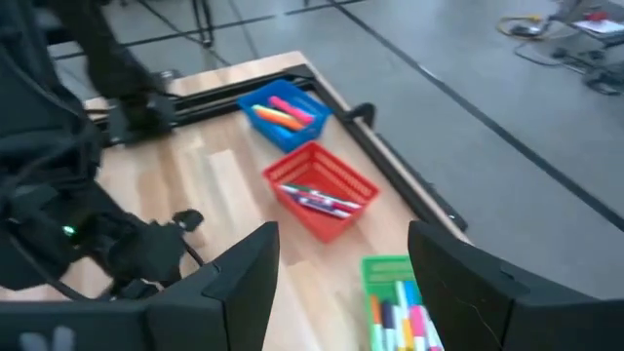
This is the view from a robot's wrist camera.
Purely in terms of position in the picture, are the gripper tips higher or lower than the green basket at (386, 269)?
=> Higher.
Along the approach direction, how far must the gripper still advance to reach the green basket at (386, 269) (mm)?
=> About 253 millimeters.
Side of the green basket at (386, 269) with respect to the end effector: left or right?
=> Right.
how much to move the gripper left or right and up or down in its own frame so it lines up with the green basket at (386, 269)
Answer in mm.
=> Right 87 millimeters and down 206 millimeters.
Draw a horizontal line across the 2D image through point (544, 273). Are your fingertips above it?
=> Yes.
